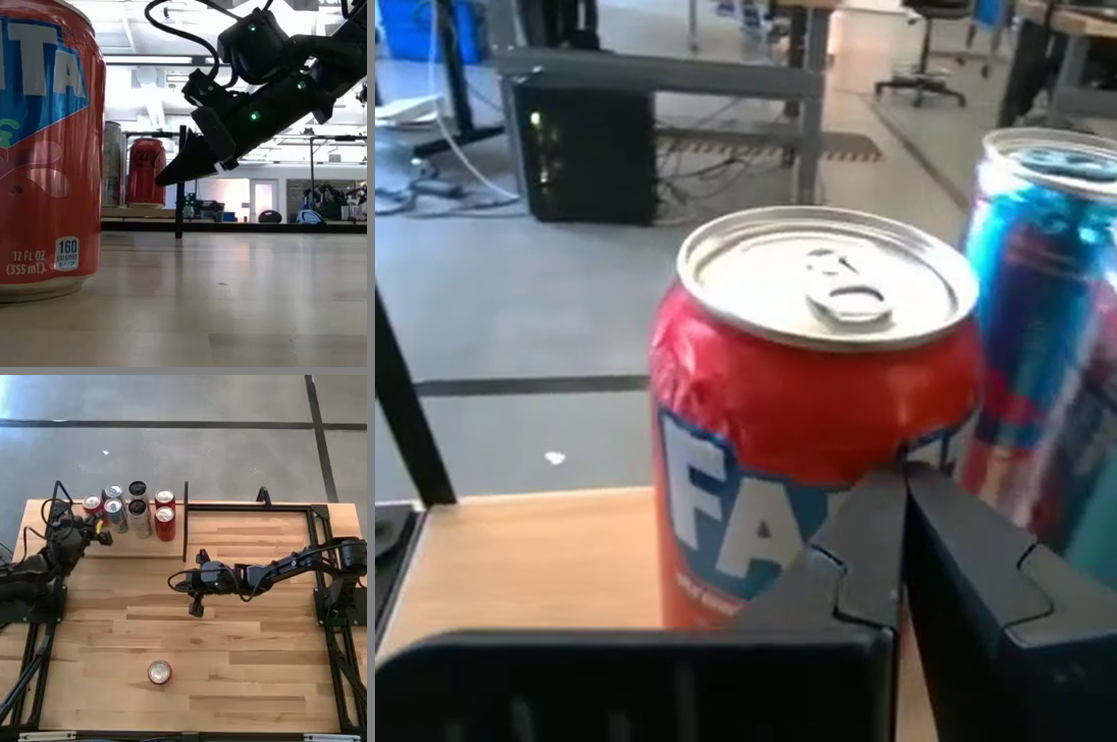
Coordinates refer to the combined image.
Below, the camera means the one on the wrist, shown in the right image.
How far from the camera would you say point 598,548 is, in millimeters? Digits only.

223

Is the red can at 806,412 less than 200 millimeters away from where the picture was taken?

yes

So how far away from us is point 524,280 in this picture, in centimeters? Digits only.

232.3

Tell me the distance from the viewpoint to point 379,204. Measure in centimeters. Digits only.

277.9

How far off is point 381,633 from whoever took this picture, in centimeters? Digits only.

20.0

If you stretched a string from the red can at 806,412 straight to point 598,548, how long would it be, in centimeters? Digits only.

14.1

